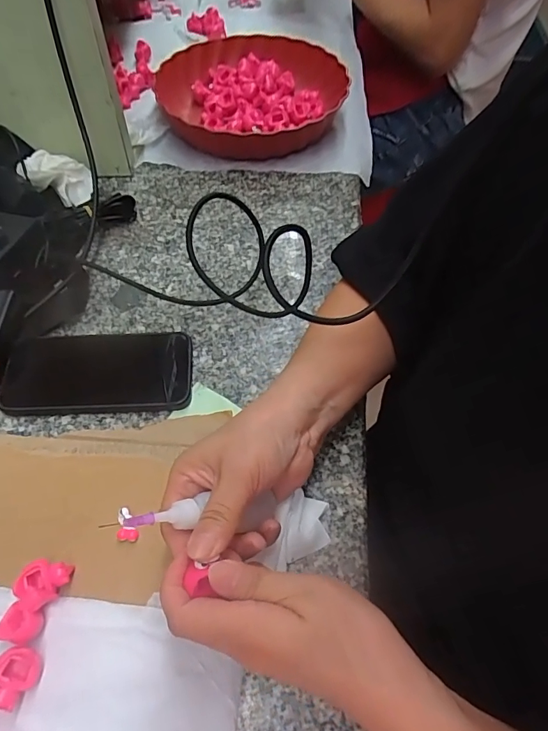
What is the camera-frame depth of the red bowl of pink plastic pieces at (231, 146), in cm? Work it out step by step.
Edges: (154, 93), (348, 93)
Physical span across the line of sight ≈ 25.7 cm
Span in the image = 348 − 154 = 194 px
Focal length ≈ 440 px
Distance from the camera = focal length × physical span / span in the image = 440 × 25.7 / 194 = 58.3 cm
